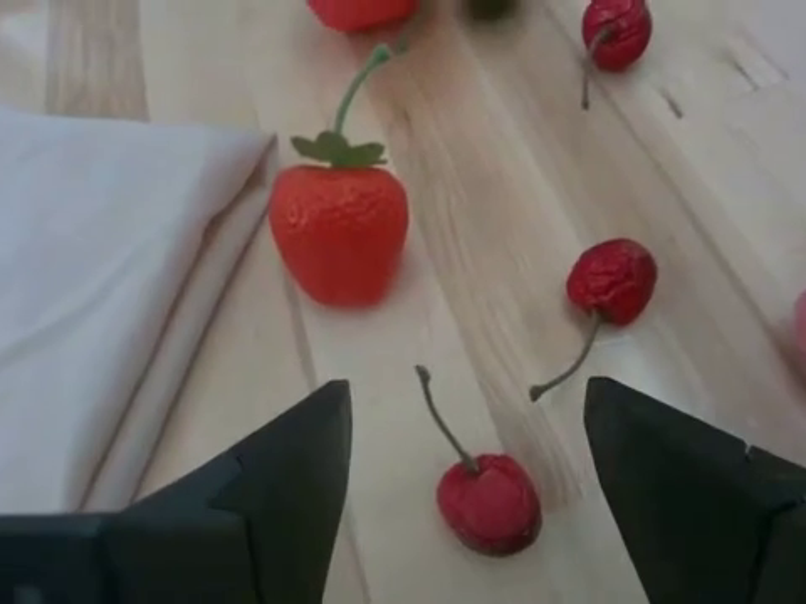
If a caption for this image read 'the strawberry at (340, 227) is on the right, the cherry at (487, 500) is on the left', would the caption contain an error?
A: yes B: no
Answer: A
If x runs from the photo's left edge rightward, is the strawberry at (340, 227)'s x minus the cherry at (487, 500)'s x negative?
A: yes B: no
Answer: A
